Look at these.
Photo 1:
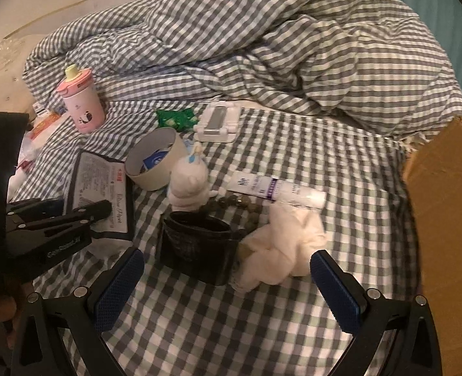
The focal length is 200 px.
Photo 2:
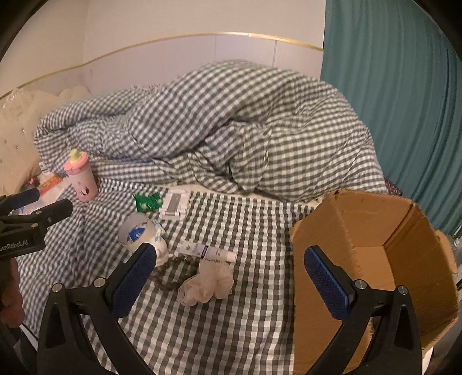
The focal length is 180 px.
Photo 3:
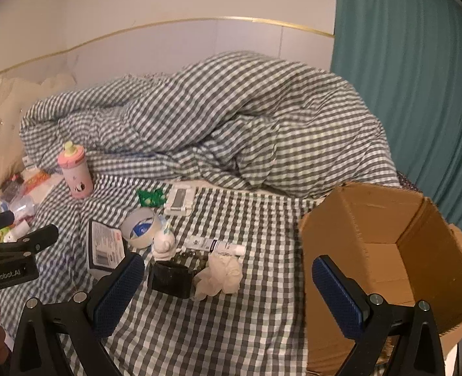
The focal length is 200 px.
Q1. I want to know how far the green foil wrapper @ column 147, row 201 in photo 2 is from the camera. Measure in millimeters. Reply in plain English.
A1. 399 millimeters.

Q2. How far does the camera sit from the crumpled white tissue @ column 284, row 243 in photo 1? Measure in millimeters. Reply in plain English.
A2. It's about 150 millimeters away.

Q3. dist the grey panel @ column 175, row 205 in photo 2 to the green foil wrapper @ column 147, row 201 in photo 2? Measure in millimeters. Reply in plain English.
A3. approx 72 millimeters

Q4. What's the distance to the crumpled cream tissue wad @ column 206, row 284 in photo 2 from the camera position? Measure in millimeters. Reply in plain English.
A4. 242 millimeters.

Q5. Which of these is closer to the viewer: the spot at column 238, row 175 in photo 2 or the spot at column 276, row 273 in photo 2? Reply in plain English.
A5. the spot at column 276, row 273 in photo 2

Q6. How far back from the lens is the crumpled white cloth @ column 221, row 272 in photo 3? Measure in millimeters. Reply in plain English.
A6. I'd estimate 286 millimeters.

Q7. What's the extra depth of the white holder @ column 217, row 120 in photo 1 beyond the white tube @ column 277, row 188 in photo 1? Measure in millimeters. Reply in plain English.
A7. Around 81 millimeters deeper.

